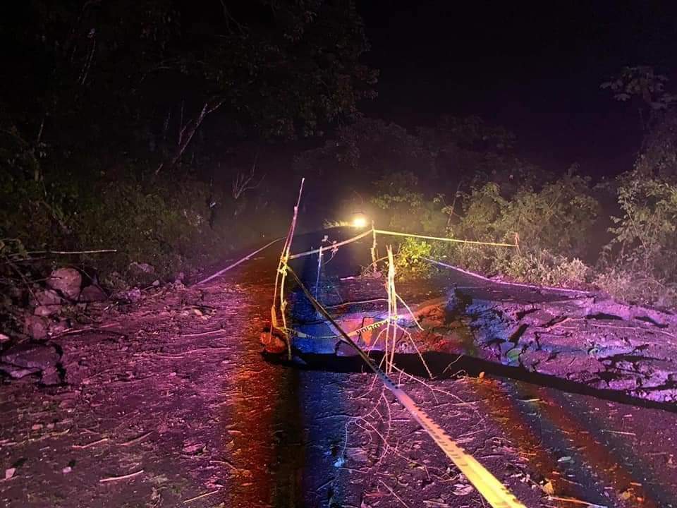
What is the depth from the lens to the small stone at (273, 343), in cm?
547.3
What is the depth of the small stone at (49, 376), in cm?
464.5
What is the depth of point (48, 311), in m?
5.977
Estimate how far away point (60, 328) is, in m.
5.809
